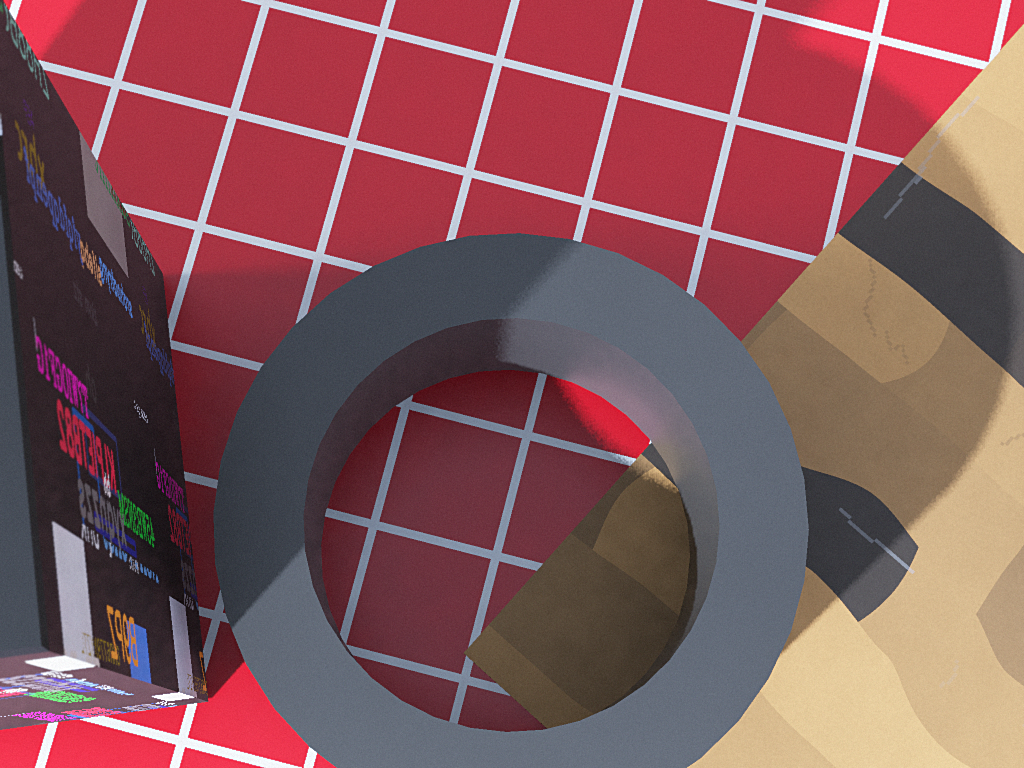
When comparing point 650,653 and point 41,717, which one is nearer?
point 41,717

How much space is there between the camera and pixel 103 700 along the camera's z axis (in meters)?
0.357

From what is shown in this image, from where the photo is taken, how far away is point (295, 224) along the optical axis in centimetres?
42.7

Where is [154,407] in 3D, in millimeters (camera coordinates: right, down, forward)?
(-68, 4, 381)

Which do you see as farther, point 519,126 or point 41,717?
point 519,126

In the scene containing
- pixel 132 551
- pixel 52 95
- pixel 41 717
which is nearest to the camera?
pixel 52 95

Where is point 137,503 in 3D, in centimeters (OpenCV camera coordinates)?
(-6.4, 2.0, 34.2)

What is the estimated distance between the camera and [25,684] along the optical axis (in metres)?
0.296

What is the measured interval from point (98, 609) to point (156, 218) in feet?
0.507

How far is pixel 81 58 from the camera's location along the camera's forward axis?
1.421ft

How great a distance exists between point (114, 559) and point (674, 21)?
0.633 ft

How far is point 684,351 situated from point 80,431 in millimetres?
126

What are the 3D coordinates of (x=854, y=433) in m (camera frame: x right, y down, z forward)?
(0.072, 0.010, 0.421)

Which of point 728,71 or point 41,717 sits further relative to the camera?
point 728,71

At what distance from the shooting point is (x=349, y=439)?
1.326ft

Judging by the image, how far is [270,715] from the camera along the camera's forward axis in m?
0.407

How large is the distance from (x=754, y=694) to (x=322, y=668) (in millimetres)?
78

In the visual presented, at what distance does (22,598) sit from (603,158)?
213 millimetres

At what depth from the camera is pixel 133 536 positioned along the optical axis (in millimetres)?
332

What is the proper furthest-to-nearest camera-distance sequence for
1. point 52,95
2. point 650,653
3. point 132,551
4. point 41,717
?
point 650,653 → point 41,717 → point 132,551 → point 52,95

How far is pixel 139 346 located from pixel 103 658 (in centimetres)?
9.6

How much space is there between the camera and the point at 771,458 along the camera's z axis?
37.1cm

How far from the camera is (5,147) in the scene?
0.861 feet
